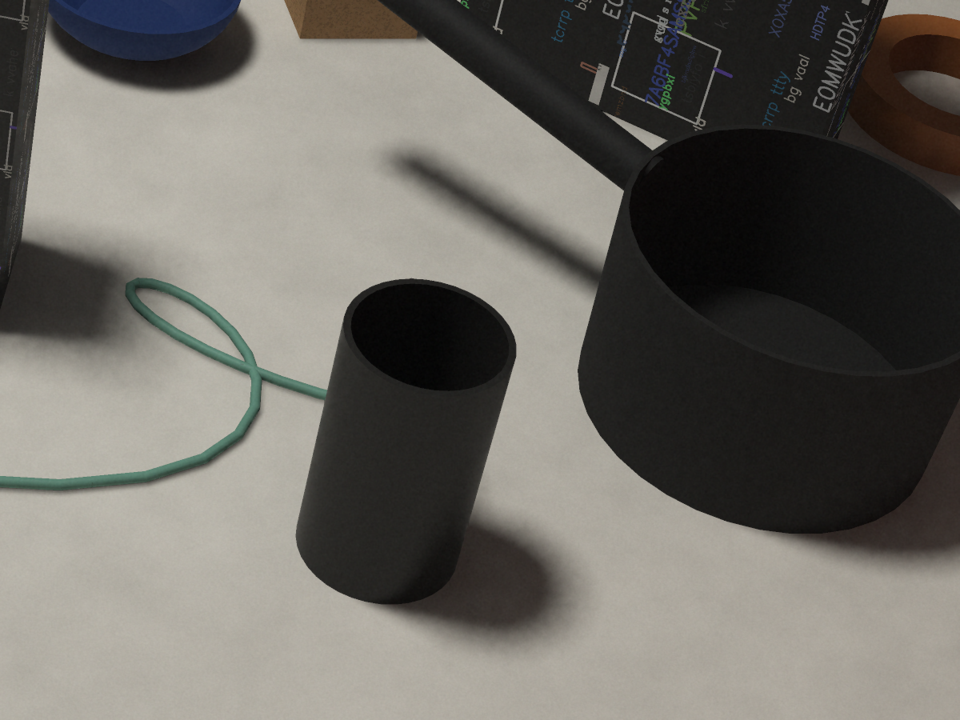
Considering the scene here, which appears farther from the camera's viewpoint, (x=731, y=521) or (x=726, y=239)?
(x=726, y=239)

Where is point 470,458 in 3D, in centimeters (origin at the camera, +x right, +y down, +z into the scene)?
(-0.4, 3.8, 100.4)

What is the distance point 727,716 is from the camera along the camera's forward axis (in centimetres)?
103.6

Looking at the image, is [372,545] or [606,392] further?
[606,392]

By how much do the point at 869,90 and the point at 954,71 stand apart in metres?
0.089

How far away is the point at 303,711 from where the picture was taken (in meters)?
0.993

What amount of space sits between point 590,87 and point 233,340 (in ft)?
0.934

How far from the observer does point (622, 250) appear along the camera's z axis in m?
1.109

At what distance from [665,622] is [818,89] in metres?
0.329

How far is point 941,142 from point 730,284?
17.8 centimetres

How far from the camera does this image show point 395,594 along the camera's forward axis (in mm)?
1041

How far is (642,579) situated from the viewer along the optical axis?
1.085m

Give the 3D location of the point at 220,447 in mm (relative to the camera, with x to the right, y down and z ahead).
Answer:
(-108, 37, 1086)

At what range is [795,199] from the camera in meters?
1.210

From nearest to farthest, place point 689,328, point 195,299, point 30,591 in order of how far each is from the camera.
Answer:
1. point 30,591
2. point 689,328
3. point 195,299

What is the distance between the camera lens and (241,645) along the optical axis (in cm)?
101.1

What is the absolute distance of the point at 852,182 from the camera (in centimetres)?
119.7
